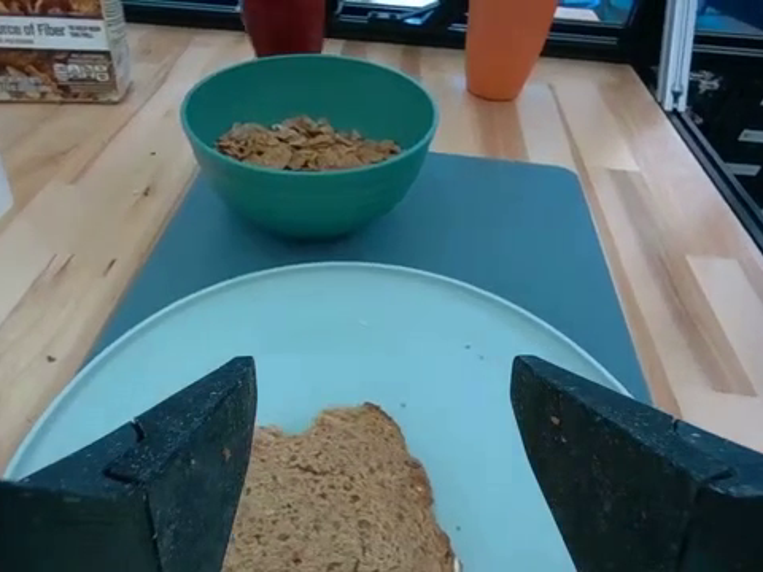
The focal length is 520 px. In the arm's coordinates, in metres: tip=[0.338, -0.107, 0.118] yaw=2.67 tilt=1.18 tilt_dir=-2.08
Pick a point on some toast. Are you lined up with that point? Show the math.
Toast: pixel (334, 501)
Where the gripper would land, going straight down: (346, 558)
Gap right in the image ≈ -0.005 m
Gap up in the image ≈ 0.020 m
Image right, in the arm's axes = (cos(yaw), sin(yaw)) = (cos(2.67), sin(2.67)) = (-0.891, 0.454)
Image up, in the arm's axes = (-sin(yaw), cos(yaw)) = (-0.454, -0.891)
Move = gap right × image right + gap up × image up = -0.005 × (-0.891, 0.454) + 0.020 × (-0.454, -0.891) = (-0.005, -0.020) m
Goal = tip + move = (0.338, -0.107) + (-0.005, -0.020) = (0.333, -0.127) m
Length of the move = √((-0.005)² + (-0.020)²) = 0.021 m
Lined up (within 0.02 m)? 0.021 ≥ 0.02, so no
